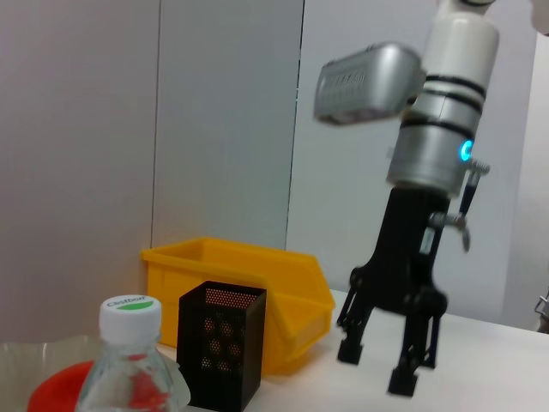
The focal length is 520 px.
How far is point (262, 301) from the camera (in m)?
0.55
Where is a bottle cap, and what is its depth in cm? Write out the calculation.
Pixel: (130, 318)
Edge pixels: (99, 320), (160, 320)
Span in pixels = 160 - 99 = 61 px
Real span ~ 3.1 cm
Distance from the camera = focal length * real span / span in pixels = 520 * 3.1 / 61 = 26.4 cm
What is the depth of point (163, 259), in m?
0.64
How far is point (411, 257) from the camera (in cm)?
40.4
